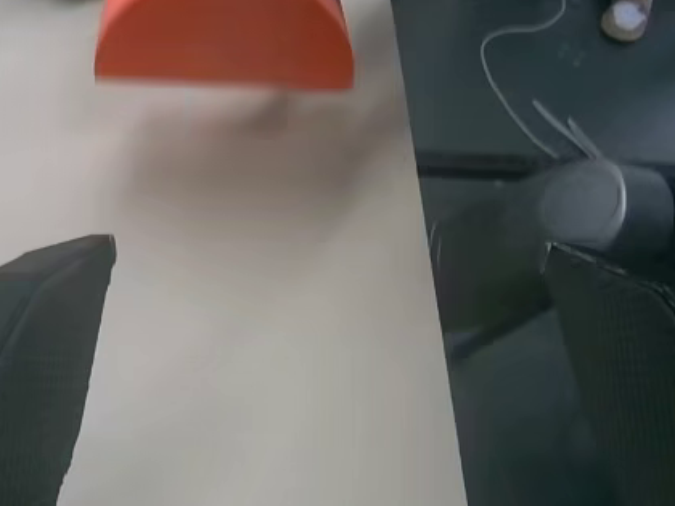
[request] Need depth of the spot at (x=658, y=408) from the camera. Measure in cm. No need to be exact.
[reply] 8 cm or so.
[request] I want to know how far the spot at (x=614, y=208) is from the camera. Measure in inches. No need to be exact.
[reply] It's 16 in away.
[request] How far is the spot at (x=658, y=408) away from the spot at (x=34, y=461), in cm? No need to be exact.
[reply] roughly 7 cm
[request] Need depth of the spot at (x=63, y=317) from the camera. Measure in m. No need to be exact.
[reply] About 0.08 m.
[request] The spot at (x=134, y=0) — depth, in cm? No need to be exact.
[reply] 21 cm from the camera.
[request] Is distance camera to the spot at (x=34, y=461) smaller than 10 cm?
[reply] yes
